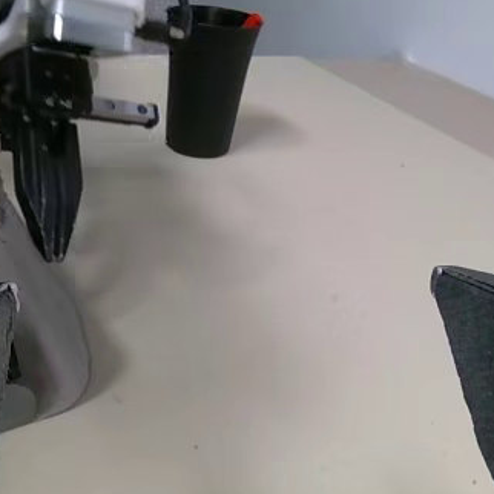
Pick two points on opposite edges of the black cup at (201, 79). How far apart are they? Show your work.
Physical size: about 6.1 cm
Edges: (171, 72), (241, 90)
Apparent size = sqrt((241 - 171)^2 + (90 - 72)^2) = 72 px
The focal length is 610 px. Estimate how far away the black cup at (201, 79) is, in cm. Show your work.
Distance = focal length * physical size / apparent size = 610 * 6.1 / 72 = 51.7 cm
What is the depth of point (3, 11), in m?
0.31
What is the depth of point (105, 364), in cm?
30.3
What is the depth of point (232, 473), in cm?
25.5
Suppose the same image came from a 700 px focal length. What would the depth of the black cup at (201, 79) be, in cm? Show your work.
Distance = focal length * physical size / apparent size = 700 * 6.1 / 72 = 59.3 cm
